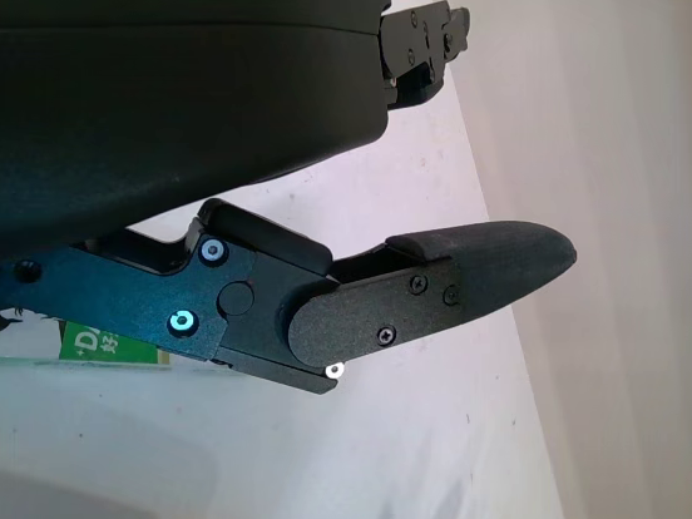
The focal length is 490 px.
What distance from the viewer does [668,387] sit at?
586 mm

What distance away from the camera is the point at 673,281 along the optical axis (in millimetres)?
540

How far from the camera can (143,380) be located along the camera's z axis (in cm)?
18.7

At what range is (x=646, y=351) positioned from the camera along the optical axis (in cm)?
58.3

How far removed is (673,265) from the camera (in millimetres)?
534

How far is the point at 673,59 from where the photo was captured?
0.465 meters

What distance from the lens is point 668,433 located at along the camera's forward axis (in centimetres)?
60.6

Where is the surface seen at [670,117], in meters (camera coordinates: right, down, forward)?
(0.325, -0.143, 0.483)

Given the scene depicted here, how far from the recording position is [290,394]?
0.242 meters

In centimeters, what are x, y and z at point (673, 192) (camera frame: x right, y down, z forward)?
(34.3, -7.0, 50.7)
